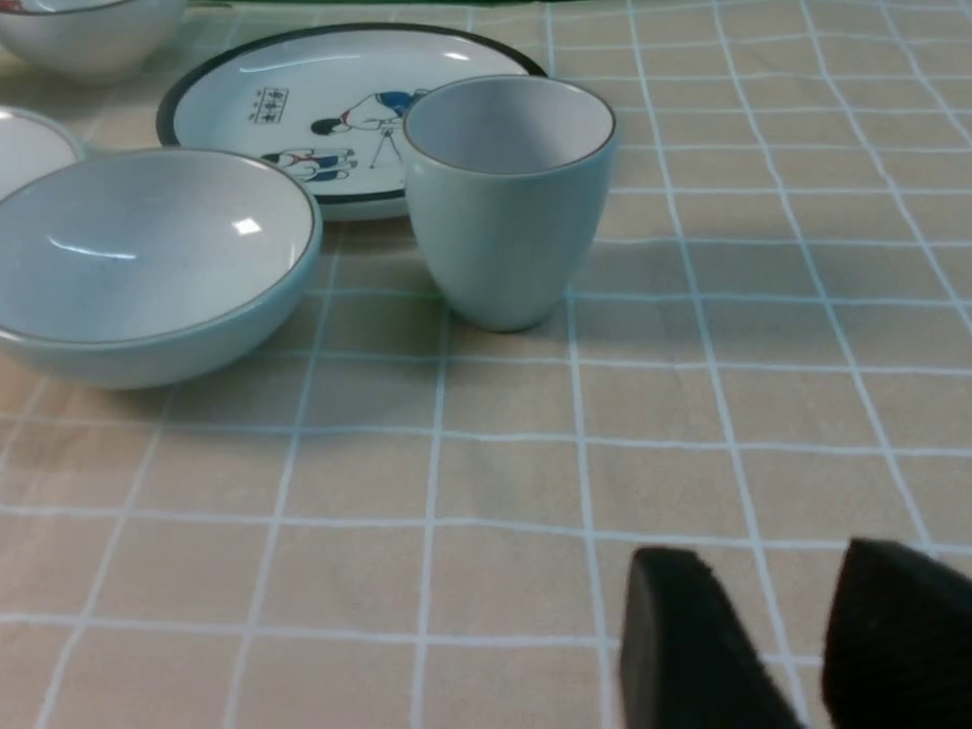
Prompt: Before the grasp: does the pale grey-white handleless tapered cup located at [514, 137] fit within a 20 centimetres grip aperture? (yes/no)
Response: yes

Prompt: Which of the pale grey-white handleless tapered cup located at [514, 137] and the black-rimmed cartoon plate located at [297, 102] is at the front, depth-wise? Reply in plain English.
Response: In the comparison between the pale grey-white handleless tapered cup located at [514, 137] and the black-rimmed cartoon plate located at [297, 102], the closer to the camera is the pale grey-white handleless tapered cup.

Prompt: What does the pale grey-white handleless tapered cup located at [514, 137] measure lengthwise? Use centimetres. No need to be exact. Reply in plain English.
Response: The length of the pale grey-white handleless tapered cup located at [514, 137] is about 10 centimetres.

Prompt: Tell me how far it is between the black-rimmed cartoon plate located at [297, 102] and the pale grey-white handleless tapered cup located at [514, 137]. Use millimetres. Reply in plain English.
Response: The pale grey-white handleless tapered cup located at [514, 137] lies at a distance from the black-rimmed cartoon plate located at [297, 102] of about 181 millimetres.

